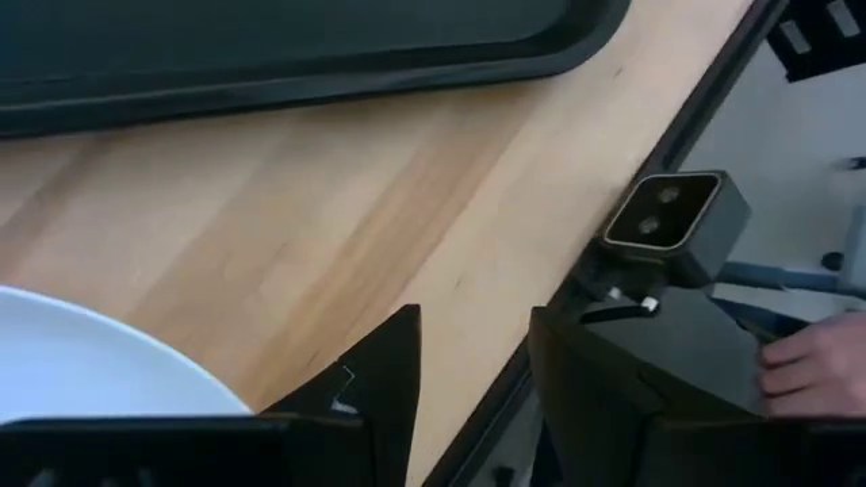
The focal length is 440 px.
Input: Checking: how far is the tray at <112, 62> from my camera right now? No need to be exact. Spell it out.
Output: One hundred sixty millimetres
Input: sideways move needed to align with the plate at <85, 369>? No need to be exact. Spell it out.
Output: One hundred thirty-three millimetres to the left
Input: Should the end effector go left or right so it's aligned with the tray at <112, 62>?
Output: Left
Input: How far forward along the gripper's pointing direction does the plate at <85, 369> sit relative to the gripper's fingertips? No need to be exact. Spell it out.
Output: Thirty-one millimetres
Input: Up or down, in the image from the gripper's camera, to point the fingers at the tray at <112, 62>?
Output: Up
